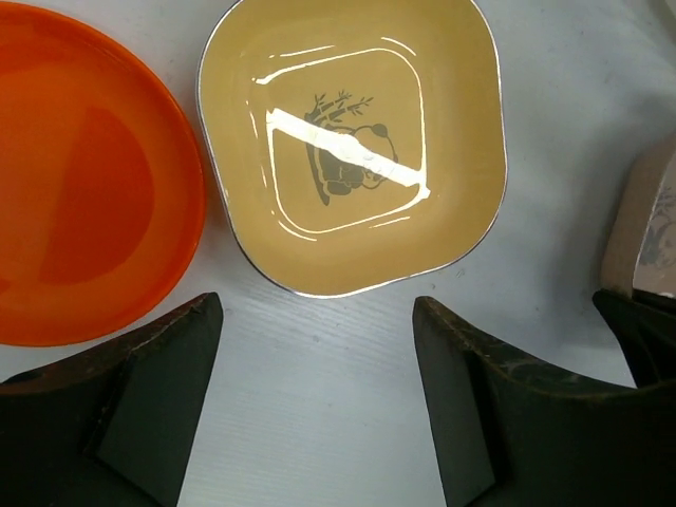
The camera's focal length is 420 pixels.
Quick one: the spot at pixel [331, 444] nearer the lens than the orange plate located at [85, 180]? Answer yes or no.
No.
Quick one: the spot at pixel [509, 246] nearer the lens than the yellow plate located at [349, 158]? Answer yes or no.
No.
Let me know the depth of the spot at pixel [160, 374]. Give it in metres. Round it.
0.10
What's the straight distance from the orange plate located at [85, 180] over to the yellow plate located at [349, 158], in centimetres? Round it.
13
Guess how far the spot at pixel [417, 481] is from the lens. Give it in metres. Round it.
0.29
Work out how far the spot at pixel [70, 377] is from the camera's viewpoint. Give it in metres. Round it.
0.07
